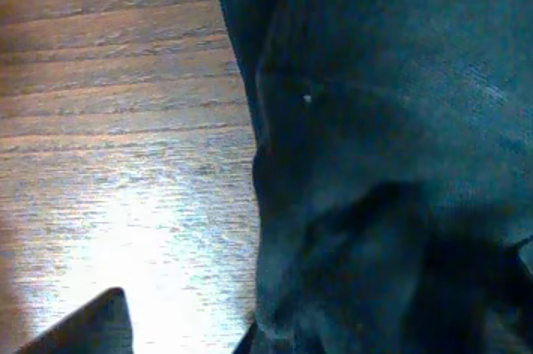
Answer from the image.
Q1. Euclidean distance, fingertips → the black garment at (499, 45)? Use a full sentence.
A1. The gap between the jaw tips and the black garment at (499, 45) is about 0.065 meters.

